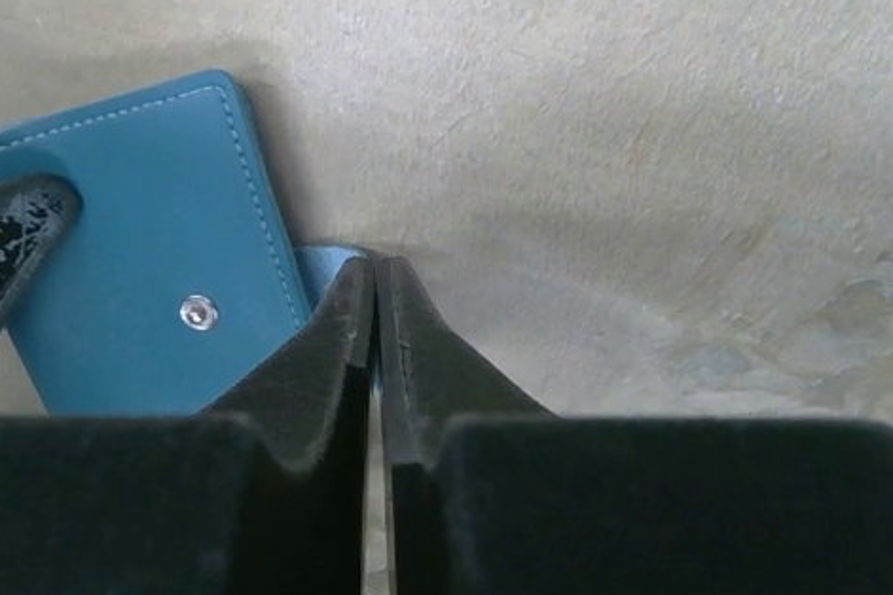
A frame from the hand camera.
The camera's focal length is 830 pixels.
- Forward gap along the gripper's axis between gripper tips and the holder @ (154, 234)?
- 1.0 in
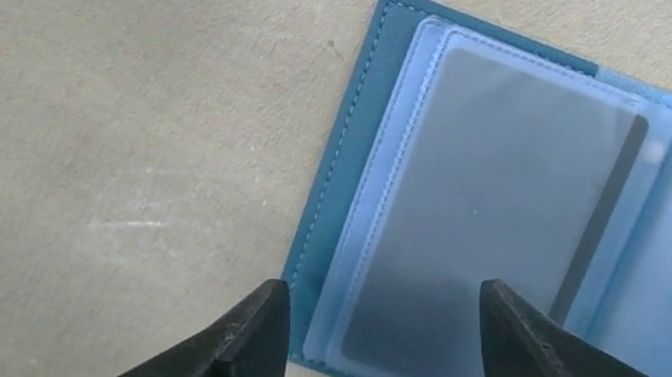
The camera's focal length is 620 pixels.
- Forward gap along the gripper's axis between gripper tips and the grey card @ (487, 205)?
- 1.0 in
